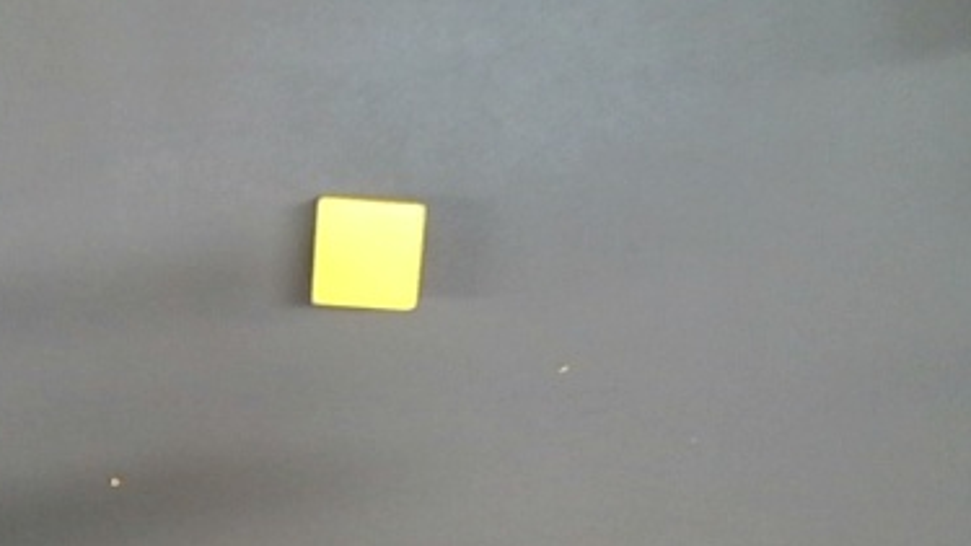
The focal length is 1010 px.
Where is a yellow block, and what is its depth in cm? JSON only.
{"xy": [366, 254], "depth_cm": 46.5}
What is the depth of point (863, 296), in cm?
51.5
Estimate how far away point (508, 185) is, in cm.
50.2
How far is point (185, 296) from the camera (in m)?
0.516
